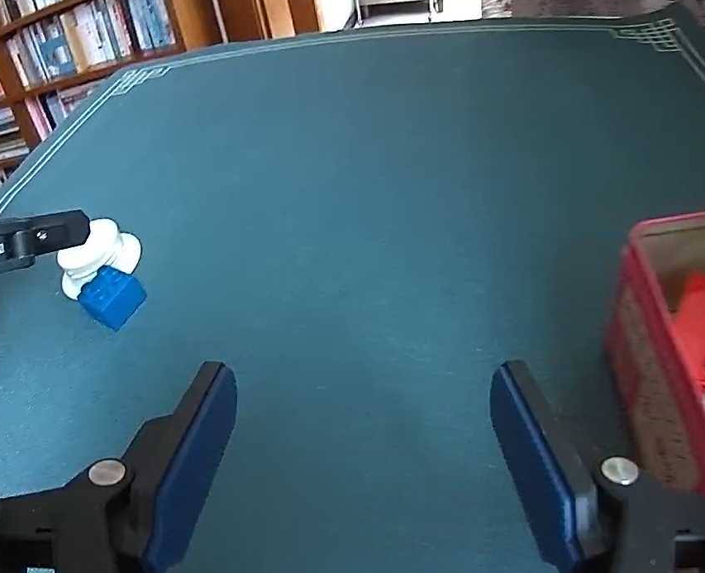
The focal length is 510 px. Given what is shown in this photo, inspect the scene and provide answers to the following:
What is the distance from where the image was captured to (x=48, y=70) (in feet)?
4.557

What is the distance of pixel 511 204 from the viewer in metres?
0.299

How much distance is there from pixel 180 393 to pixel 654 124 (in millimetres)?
380

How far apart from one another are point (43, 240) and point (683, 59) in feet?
1.834

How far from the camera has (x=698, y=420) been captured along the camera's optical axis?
11.5 cm

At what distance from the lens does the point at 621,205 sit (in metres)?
0.280

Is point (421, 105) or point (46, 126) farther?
point (46, 126)

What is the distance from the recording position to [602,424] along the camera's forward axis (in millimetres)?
192

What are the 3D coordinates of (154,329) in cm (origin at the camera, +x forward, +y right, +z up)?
(28.0, -11.5, -2.6)

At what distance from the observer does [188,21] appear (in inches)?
48.70

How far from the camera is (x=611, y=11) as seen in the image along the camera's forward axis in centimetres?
50.1

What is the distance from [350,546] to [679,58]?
0.521m

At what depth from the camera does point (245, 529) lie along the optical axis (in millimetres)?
190

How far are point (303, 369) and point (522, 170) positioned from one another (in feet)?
0.640

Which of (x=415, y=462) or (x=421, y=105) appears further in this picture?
(x=421, y=105)

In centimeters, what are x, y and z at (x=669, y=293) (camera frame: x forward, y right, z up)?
(19.8, 14.3, -0.6)

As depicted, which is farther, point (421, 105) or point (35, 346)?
point (421, 105)
